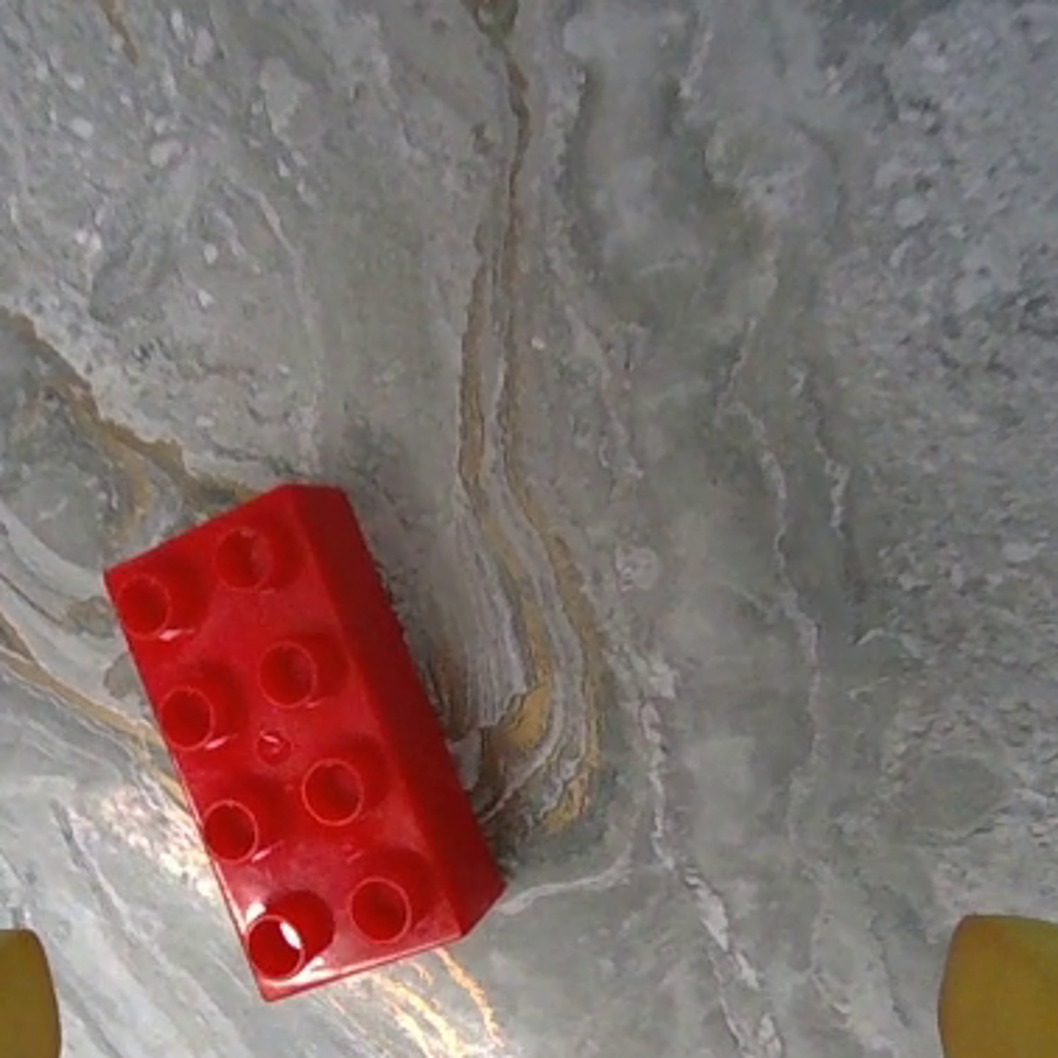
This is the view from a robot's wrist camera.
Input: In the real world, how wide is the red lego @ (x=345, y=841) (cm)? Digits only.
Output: 3.5
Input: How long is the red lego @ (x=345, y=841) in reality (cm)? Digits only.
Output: 6.2
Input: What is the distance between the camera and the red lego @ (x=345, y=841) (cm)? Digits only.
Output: 14.3
